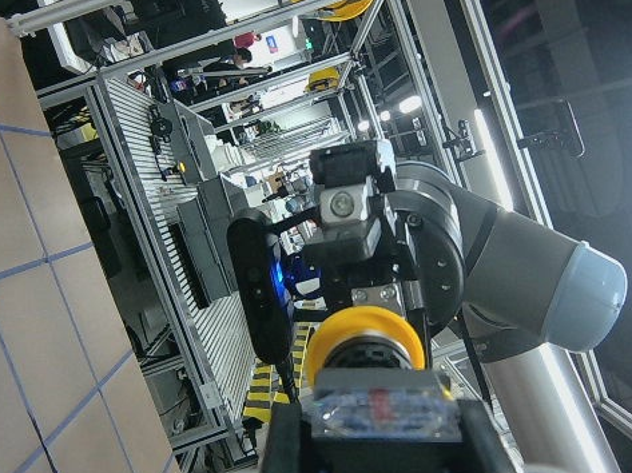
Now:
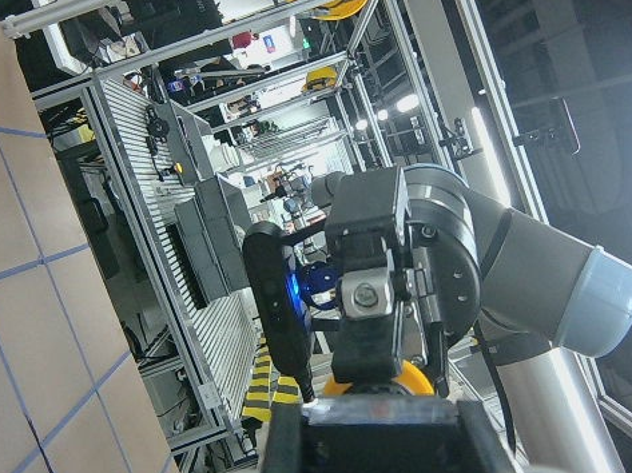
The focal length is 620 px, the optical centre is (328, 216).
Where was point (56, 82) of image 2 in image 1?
[61, 80]
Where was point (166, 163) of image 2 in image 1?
[169, 162]
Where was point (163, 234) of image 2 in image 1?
[166, 233]
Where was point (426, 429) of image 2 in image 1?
moved
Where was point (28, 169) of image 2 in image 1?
[33, 167]
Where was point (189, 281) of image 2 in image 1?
[191, 280]
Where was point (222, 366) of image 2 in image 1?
[223, 366]
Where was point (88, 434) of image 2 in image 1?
[91, 433]
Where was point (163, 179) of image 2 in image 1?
[166, 179]
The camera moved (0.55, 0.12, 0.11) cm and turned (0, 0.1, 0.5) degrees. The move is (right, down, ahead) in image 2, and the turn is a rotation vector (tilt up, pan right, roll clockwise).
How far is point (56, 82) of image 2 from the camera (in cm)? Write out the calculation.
In image 1: (61, 80)
Lens distortion: small
Corrected for the turn = (61, 80) rotated by (0, -0.1, -0.5) degrees = (59, 82)
Shift in x = 59 - 56 = 3 px, too small to triangulate
Depth by eye ~ 186.3 cm
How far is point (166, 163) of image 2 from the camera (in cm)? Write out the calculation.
In image 1: (169, 162)
Lens distortion: small
Corrected for the turn = (169, 162) rotated by (0, -0.1, -0.5) degrees = (167, 163)
Shift in x = 167 - 166 = 1 px, too small to triangulate
Depth by eye ~ 233.7 cm
